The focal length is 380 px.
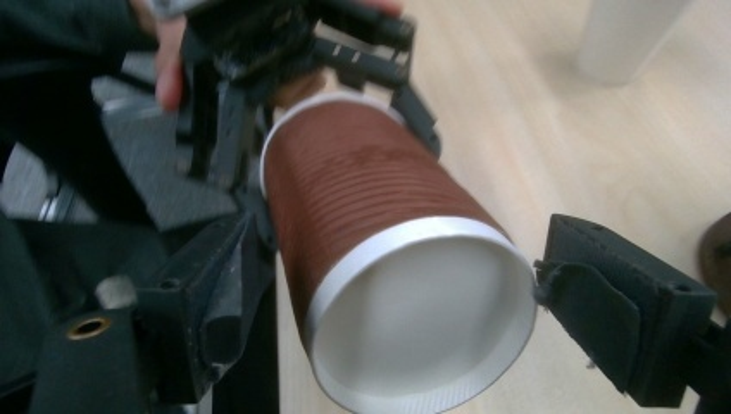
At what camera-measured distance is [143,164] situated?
46.55 inches

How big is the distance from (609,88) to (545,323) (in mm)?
222

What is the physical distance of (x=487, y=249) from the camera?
0.242 ft

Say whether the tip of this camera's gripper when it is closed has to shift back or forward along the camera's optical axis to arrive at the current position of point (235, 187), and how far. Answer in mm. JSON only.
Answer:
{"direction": "forward", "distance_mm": 65}

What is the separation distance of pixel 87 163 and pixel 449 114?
0.402m

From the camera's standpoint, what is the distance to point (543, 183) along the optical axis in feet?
0.907

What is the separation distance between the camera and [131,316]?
6.3 cm

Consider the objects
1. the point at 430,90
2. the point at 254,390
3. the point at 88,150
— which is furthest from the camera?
the point at 88,150

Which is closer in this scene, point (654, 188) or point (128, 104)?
point (654, 188)

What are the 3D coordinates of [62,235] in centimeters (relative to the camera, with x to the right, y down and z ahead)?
(-32.4, 3.1, 39.9)

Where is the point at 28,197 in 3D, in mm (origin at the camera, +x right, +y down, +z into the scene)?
(-1046, -29, 1157)

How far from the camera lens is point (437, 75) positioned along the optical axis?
0.351m

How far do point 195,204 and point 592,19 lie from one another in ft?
3.411

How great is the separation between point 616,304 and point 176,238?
1.565 ft

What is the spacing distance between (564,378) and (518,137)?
180mm

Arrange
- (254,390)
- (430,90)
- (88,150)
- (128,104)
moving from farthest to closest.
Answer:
(128,104) → (88,150) → (430,90) → (254,390)

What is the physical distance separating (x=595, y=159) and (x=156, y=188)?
116.5 centimetres

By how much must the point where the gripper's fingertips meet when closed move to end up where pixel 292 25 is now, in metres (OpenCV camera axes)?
(-0.043, -0.093, 0.065)

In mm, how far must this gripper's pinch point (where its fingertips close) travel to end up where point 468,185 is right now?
184

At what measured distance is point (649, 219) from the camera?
25.2 centimetres

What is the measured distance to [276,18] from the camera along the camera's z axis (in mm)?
175

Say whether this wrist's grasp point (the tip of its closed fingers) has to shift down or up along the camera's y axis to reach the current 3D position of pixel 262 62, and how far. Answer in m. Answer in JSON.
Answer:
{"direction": "up", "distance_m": 0.074}

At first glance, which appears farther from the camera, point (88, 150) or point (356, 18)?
point (88, 150)

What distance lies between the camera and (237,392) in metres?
0.307

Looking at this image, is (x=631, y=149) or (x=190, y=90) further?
(x=631, y=149)

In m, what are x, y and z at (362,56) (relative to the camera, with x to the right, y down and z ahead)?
(-0.001, -0.074, 0.184)

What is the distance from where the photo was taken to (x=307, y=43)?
0.597ft
